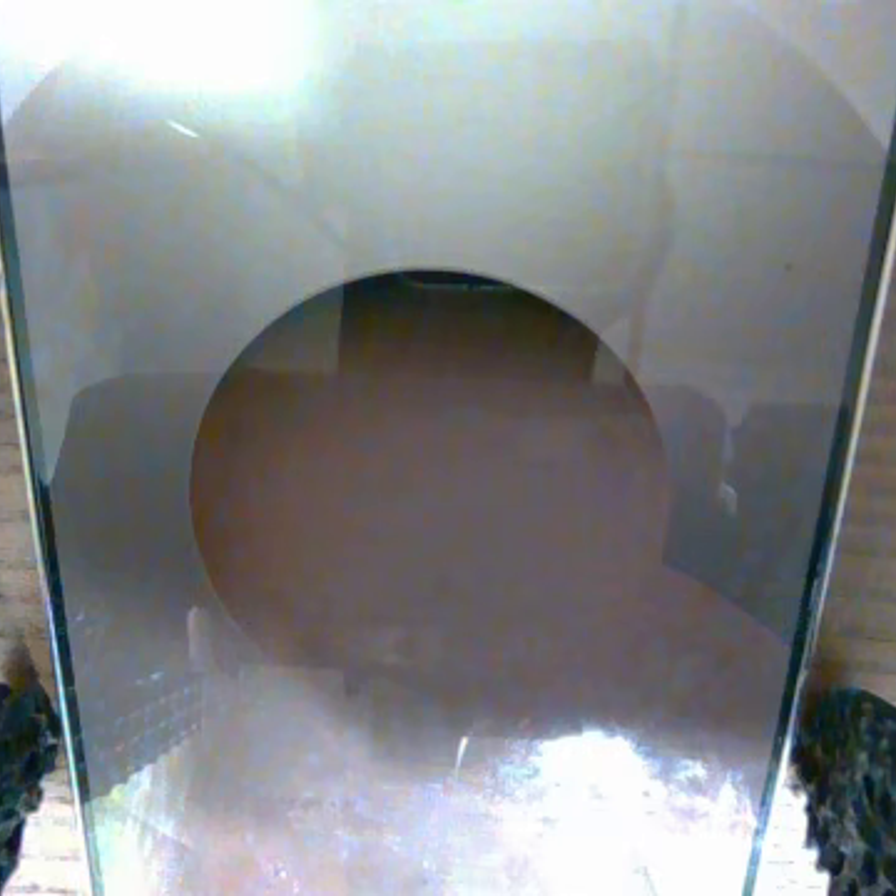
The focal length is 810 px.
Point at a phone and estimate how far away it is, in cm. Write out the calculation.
Location: (449, 250)
Opposite edges: (26, 446), (852, 446)
Size in the image = 852 - 26 = 826 px
Real size: about 8.1 cm
Distance from the camera = focal length * real size / size in the image = 810 * 8.1 / 826 = 7.9 cm
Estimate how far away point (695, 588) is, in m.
0.08
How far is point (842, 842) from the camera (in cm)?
9.2
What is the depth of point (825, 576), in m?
0.09
